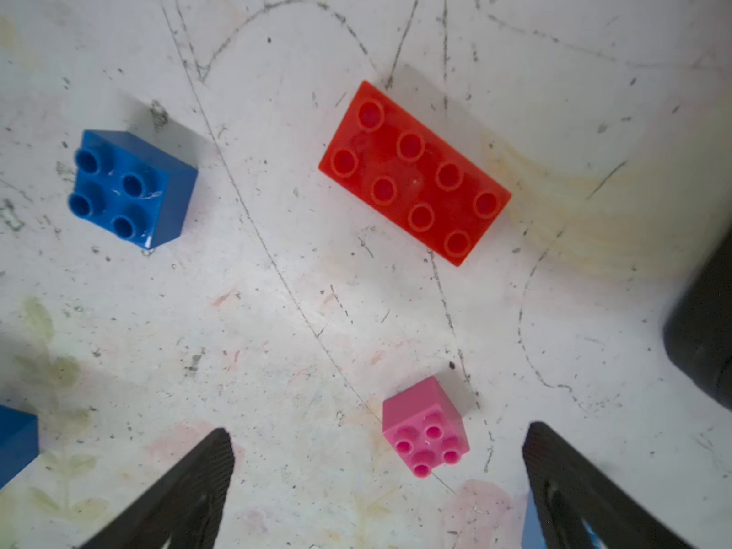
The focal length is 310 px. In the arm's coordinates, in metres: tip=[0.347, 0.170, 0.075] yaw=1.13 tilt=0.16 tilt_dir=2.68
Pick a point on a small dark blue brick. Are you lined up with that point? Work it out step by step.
Small dark blue brick: at (133, 187)
Spot straight below the gripper: (376, 338)
Offset right in the picture ≈ -0.088 m
Offset up in the picture ≈ 0.069 m
Picture right, in the arm's axes = (cos(yaw), sin(yaw)) = (cos(1.13), sin(1.13)) = (0.427, 0.904)
Picture up, in the arm's axes = (-sin(yaw), cos(yaw)) = (-0.904, 0.427)
Move = offset right × picture right + offset up × picture up = -0.088 × (0.427, 0.904) + 0.069 × (-0.904, 0.427) = (-0.100, -0.050) m
New position = tip + move = (0.347, 0.170) + (-0.100, -0.050) = (0.247, 0.120) m
Length of the move = √((-0.100)² + (-0.050)²) = 0.112 m
Lined up (within 0.02 m)? 0.112 ≥ 0.02, so no
